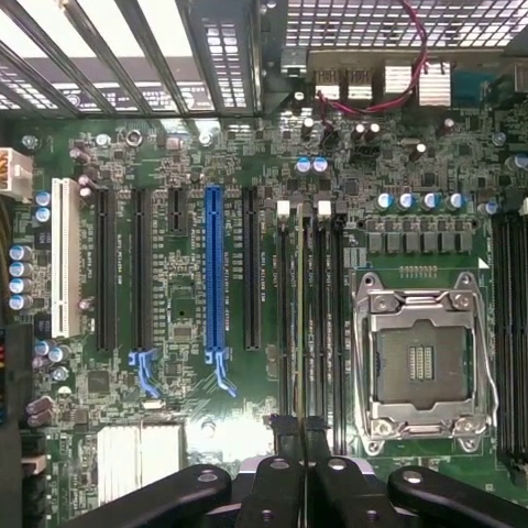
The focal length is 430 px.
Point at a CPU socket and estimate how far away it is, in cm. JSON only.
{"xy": [422, 373], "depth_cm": 24.5}
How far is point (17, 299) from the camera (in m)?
0.235
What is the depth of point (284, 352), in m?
0.246
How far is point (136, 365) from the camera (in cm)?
24.4
